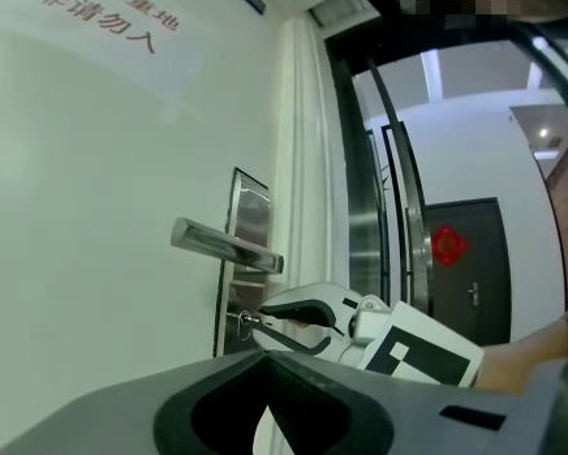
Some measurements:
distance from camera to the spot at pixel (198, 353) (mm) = 173
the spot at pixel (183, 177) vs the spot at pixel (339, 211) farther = spot at pixel (339, 211)
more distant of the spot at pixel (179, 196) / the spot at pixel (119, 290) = spot at pixel (179, 196)
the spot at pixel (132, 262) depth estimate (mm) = 143
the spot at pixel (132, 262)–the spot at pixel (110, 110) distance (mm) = 156
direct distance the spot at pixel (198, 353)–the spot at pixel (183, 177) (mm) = 197
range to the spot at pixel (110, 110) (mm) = 140
